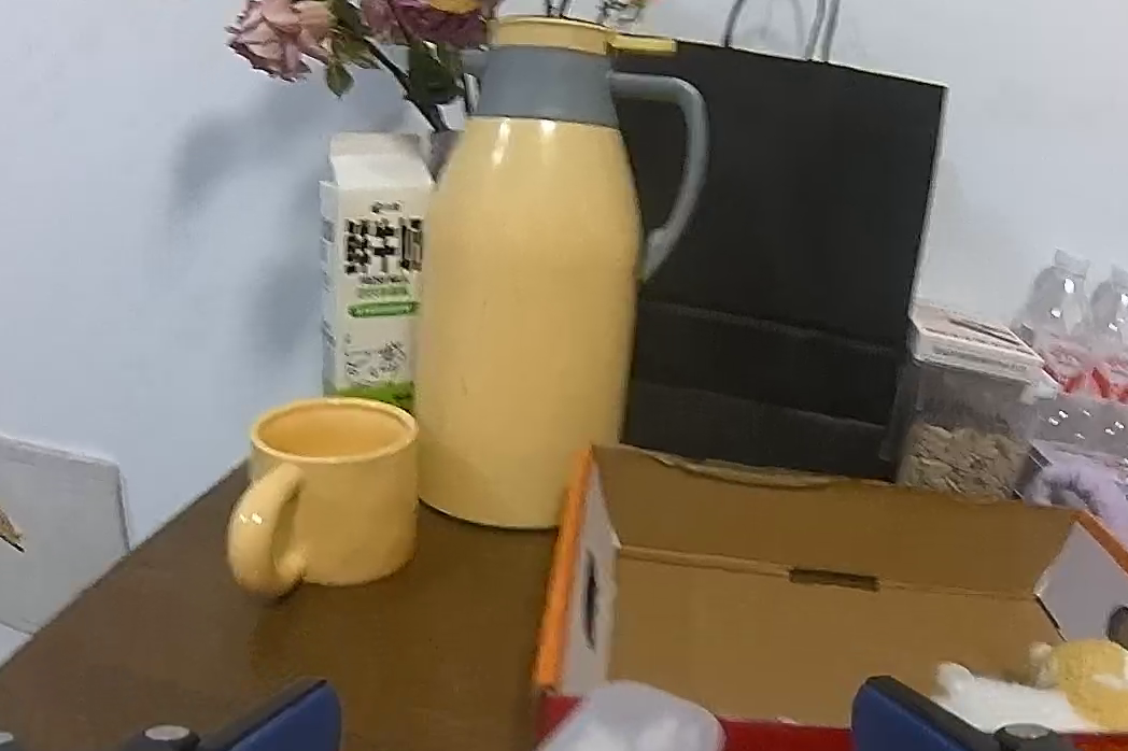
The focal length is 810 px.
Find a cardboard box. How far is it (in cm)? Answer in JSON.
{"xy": [743, 591], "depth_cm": 46.1}
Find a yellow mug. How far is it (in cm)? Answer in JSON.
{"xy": [330, 502], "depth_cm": 39.8}
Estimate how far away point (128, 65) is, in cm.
66.4
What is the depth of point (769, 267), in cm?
56.5
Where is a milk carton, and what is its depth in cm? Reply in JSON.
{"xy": [378, 192], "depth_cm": 52.2}
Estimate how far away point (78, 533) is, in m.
0.901
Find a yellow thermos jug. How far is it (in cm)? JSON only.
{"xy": [539, 251], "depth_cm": 43.8}
